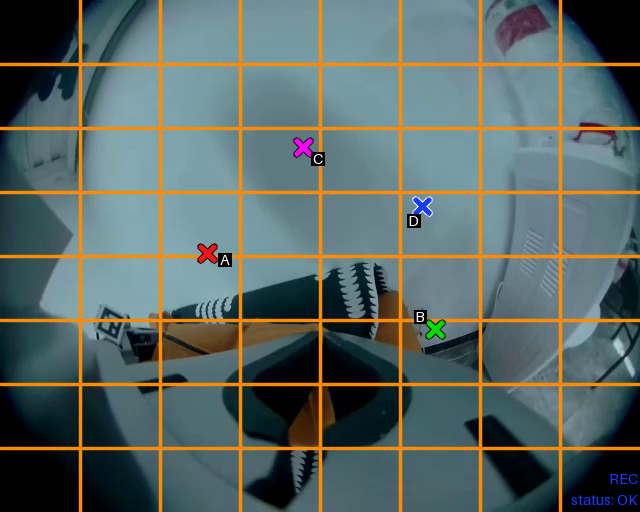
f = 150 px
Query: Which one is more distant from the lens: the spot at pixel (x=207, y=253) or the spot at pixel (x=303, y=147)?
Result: the spot at pixel (x=207, y=253)
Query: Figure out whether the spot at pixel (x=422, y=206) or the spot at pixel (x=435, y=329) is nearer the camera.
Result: the spot at pixel (x=422, y=206)
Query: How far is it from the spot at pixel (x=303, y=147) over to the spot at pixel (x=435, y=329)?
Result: 75.2 centimetres
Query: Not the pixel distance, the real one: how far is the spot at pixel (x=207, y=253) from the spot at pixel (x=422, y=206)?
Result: 68.6 centimetres
